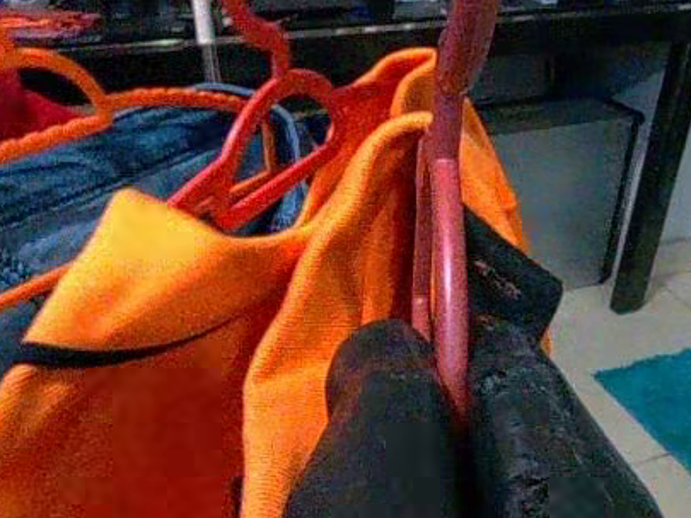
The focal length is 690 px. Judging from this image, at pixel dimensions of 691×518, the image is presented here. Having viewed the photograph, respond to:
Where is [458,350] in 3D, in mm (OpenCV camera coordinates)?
(13, 11, 80)

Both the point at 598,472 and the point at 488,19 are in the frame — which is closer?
the point at 598,472

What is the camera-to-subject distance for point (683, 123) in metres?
1.131

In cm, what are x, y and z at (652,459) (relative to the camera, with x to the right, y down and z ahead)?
(47.5, 31.0, 103.3)

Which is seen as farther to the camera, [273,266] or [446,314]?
[273,266]

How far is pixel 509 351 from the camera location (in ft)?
0.258

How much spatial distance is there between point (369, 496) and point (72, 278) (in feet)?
0.270

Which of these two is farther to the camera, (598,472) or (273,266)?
(273,266)

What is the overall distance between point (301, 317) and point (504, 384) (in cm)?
5.9

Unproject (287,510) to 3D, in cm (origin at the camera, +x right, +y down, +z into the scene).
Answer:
(-0.5, 2.4, 6.5)

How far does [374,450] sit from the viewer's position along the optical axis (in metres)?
0.065

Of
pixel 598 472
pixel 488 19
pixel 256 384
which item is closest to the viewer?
pixel 598 472

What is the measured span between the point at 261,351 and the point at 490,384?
0.187 ft

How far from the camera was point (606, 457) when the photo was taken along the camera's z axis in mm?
64

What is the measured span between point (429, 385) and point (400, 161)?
0.251 ft

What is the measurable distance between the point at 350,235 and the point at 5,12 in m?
1.005

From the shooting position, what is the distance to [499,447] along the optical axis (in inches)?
2.61

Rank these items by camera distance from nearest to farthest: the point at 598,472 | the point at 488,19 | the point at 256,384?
the point at 598,472
the point at 488,19
the point at 256,384

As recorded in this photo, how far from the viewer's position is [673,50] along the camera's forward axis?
108.9 centimetres

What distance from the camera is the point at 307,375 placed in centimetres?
12.3

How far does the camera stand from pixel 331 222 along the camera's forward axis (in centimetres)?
13.5

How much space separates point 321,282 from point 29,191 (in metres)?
0.192

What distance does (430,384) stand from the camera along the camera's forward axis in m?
0.075
